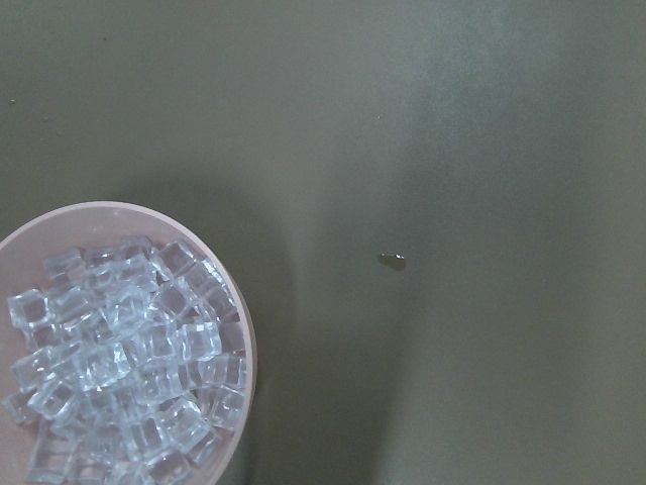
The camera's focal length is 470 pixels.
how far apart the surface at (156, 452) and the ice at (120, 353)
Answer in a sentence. The distance of the surface at (156, 452) from the ice at (120, 353) is about 6.8 centimeters.
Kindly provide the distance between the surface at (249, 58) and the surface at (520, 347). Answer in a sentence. The surface at (249, 58) and the surface at (520, 347) are 31.3 centimeters apart.
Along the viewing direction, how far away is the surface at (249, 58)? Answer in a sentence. The camera depth at the surface at (249, 58) is 39.6 centimeters.
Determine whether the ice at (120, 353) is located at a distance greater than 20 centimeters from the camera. yep
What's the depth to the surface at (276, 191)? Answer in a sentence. The surface at (276, 191) has a depth from the camera of 37.4 centimeters.
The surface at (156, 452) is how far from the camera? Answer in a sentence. The estimated depth of the surface at (156, 452) from the camera is 30.0 centimeters.
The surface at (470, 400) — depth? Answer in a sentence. The z-distance from the camera to the surface at (470, 400) is 33.0 centimeters.
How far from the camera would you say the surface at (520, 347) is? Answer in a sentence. Along the camera's viewing axis, the surface at (520, 347) is 33.0 centimeters out.
